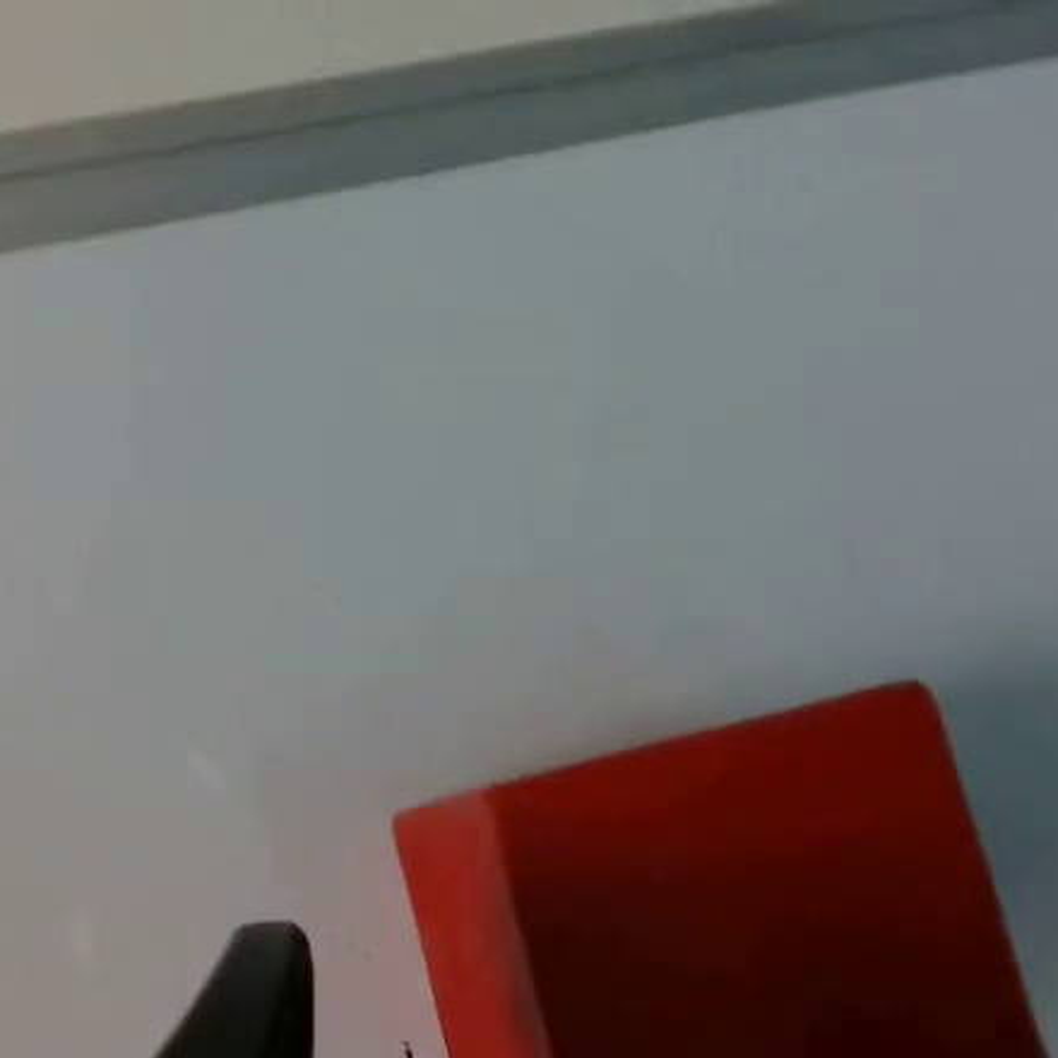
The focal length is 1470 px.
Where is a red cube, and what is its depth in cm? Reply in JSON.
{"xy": [741, 941], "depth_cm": 15.5}
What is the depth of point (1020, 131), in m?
0.250
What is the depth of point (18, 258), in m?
0.213
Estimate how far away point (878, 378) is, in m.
0.235
